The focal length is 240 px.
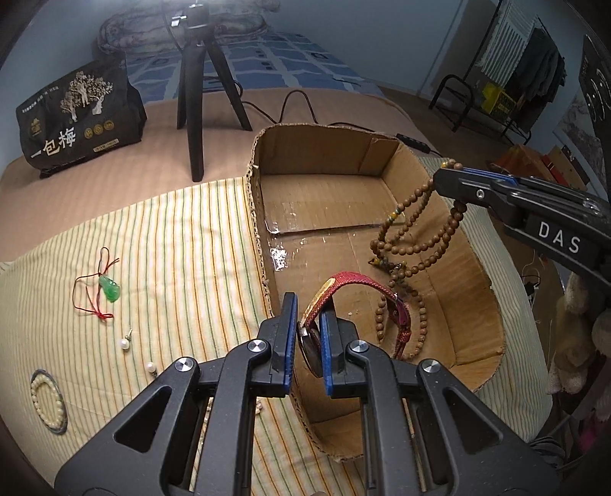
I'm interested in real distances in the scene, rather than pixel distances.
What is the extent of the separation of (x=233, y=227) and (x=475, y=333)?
0.247m

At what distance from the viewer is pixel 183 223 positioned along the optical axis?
0.670 ft

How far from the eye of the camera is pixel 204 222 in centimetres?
20.9

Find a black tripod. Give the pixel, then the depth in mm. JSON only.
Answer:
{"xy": [198, 95], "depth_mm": 194}

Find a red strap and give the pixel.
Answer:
(352,278)

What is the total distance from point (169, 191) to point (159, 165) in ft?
0.184

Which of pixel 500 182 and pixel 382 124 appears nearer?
pixel 500 182

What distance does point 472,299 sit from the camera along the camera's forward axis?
0.168 m

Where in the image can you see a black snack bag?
(80, 114)

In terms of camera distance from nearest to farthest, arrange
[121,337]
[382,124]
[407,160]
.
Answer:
[121,337] → [407,160] → [382,124]

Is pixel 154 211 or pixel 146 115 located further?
pixel 146 115

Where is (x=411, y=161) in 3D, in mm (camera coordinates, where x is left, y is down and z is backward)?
(-117, -88, -232)

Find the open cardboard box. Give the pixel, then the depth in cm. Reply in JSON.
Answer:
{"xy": [324, 160], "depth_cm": 25.0}

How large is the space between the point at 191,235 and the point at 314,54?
888 millimetres

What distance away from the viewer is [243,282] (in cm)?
18.7

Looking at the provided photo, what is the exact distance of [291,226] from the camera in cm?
21.6

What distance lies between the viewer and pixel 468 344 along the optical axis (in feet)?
0.539

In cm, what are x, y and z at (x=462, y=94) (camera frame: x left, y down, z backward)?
(-123.1, -115.4, -128.1)

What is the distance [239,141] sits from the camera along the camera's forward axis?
0.293 m

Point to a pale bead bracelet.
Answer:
(47, 400)

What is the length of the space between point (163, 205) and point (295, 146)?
15.0 centimetres

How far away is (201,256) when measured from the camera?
7.57 inches
